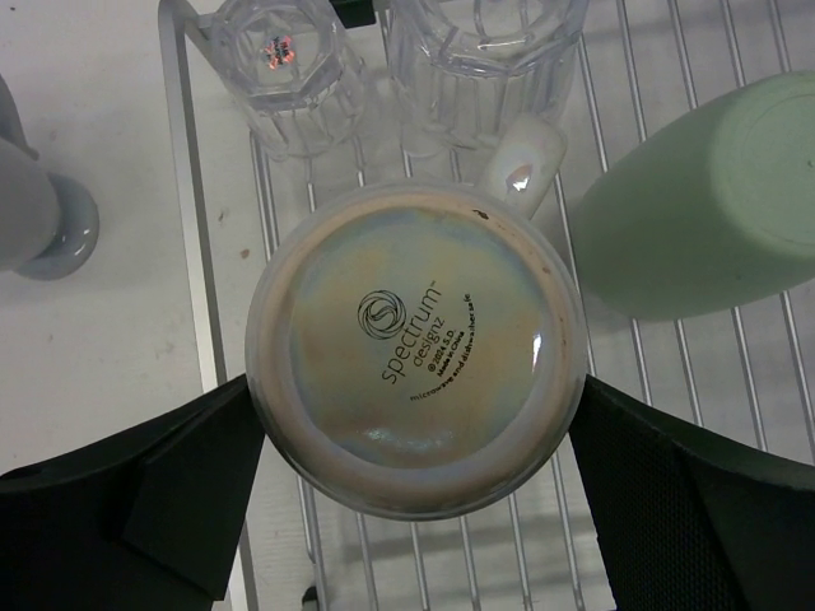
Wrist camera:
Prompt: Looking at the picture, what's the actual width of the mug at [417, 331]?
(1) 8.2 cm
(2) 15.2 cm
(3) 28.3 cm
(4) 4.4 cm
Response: 1

